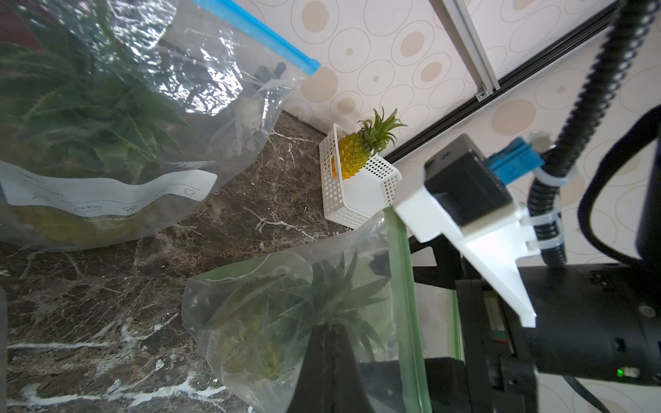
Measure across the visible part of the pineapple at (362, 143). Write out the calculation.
Real size: about 16.7 cm
Opposite edges: (340, 161), (395, 117)
Size in pixels = sqrt((395 - 340)^2 + (161 - 117)^2) = 70 px
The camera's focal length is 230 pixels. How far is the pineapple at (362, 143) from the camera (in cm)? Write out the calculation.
Depth = focal length * real size / size in pixels = 230 * 16.7 / 70 = 54.9 cm
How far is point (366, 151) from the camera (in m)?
0.598
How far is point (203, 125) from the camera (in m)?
0.171
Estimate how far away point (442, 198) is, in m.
0.109
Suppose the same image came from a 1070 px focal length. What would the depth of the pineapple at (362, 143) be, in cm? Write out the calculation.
Depth = focal length * real size / size in pixels = 1070 * 16.7 / 70 = 255.3 cm
